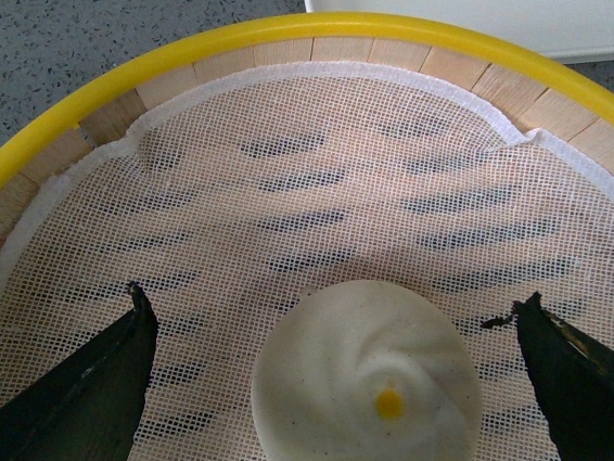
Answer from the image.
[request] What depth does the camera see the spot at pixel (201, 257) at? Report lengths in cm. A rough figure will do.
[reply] 13 cm.
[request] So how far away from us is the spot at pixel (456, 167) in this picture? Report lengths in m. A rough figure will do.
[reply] 0.14 m.
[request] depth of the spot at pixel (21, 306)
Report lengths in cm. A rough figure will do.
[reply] 11 cm.
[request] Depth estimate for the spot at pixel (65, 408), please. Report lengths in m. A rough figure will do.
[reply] 0.06 m.
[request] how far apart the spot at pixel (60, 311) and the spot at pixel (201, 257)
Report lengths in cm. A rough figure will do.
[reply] 4 cm.
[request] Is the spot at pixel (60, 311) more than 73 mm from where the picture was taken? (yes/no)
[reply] Yes.
